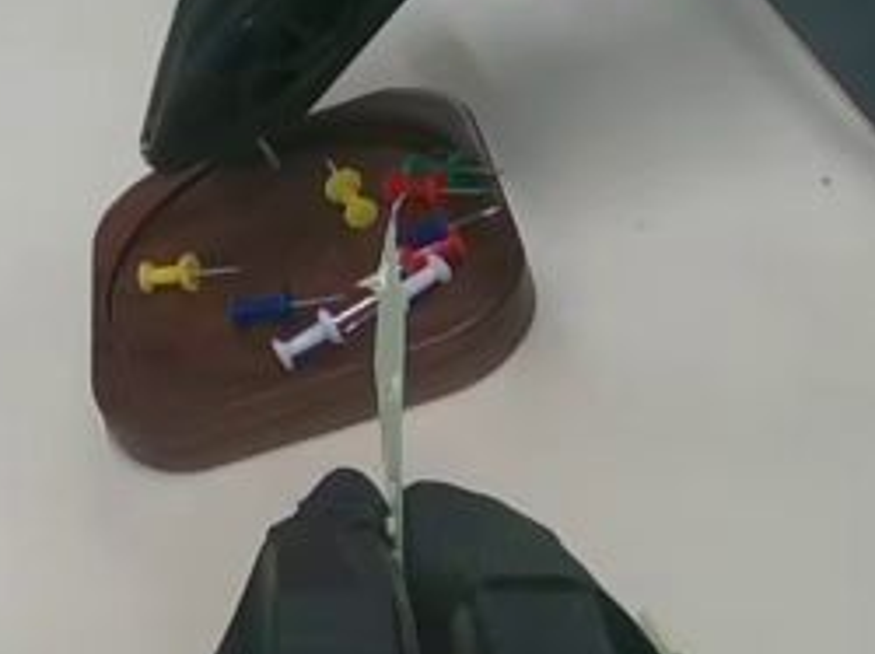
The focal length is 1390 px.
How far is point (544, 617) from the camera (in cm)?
7.4
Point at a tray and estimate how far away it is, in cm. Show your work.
Position in the image: (180, 354)
Endpoints: (92, 349), (507, 210)
Span in pixels = sqrt((507 - 92)^2 + (349 - 210)^2) = 438 px
Real span: about 8.8 cm
Depth = focal length * real span / span in pixels = 1390 * 8.8 / 438 = 27.9 cm
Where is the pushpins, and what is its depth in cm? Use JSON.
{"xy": [358, 201], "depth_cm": 28.1}
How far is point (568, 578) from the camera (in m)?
0.078
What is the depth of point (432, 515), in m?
0.092
